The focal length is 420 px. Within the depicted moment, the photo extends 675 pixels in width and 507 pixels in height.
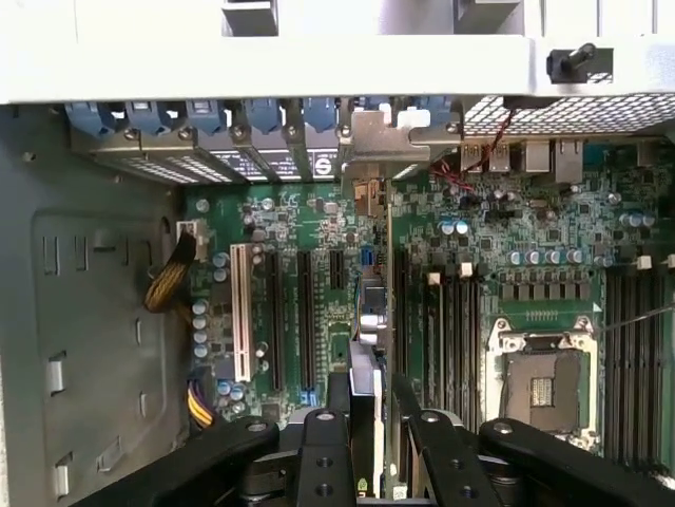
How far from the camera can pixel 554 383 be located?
10.84 inches

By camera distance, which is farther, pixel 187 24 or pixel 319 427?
pixel 187 24

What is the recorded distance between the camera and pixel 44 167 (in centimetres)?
14.4

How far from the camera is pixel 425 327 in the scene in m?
0.273

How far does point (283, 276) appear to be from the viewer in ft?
0.883

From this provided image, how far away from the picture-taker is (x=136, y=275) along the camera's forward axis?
213mm

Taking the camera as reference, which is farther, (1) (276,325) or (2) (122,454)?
(1) (276,325)

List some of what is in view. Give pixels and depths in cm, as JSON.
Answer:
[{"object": "empty processor socket", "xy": [542, 385], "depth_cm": 27.6}]

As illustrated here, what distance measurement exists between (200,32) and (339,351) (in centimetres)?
23.4

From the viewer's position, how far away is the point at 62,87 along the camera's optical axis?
0.113 meters

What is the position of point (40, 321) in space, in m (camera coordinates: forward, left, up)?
(0.141, 0.102, -0.022)

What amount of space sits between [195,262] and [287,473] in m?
0.196

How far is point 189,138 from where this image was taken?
15.7 cm

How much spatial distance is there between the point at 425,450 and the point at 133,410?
0.171m

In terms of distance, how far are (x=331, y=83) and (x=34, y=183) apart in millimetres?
106

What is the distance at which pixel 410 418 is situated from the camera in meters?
0.108

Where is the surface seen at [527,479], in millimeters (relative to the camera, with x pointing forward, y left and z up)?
(92, -43, -49)

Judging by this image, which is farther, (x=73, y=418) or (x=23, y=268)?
(x=73, y=418)
